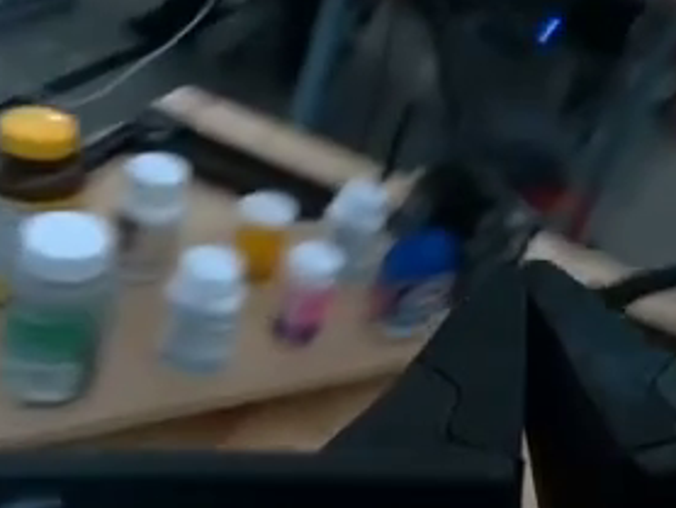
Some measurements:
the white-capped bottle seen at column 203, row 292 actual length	4 inches
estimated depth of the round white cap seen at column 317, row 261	24 inches
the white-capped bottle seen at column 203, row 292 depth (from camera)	21 inches
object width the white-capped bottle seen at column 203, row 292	2 inches
